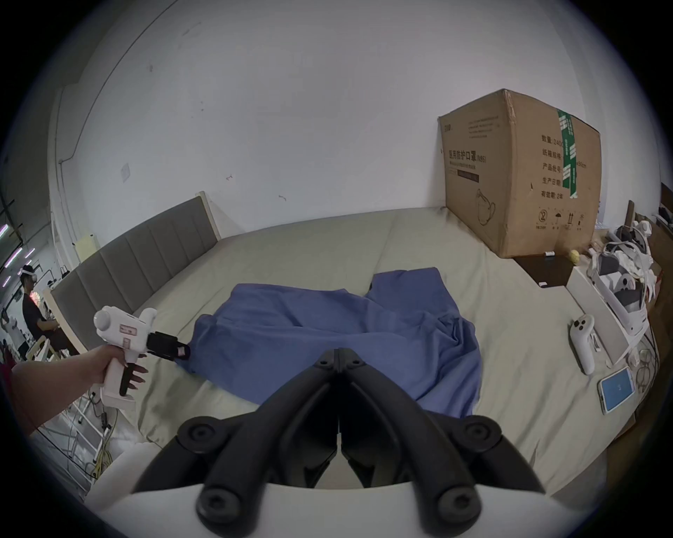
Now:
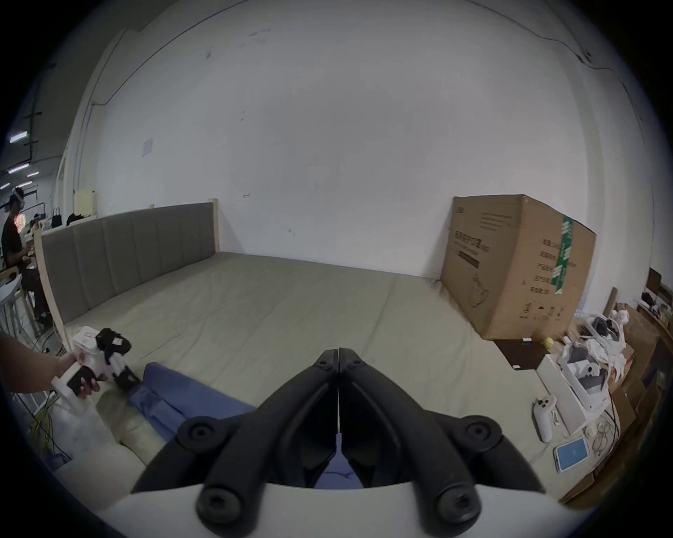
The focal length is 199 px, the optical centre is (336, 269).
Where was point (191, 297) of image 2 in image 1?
[197, 288]
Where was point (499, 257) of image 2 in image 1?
[497, 163]
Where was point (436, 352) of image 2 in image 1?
[448, 279]
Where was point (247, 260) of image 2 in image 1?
[247, 237]
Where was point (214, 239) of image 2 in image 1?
[212, 229]
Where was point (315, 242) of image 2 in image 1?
[308, 199]
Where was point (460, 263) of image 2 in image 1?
[461, 183]
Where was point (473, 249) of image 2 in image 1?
[470, 164]
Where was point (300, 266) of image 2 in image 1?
[298, 227]
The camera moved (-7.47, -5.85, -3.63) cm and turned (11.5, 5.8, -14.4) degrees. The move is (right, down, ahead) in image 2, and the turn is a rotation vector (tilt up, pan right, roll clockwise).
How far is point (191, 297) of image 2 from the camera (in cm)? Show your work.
In image 1: (197, 288)
Lens distortion: too large to triangulate
Depth by eye ≈ 64.0 cm
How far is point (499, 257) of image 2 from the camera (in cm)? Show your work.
In image 1: (497, 163)
Lens distortion: too large to triangulate
Depth by eye ≈ 52.7 cm
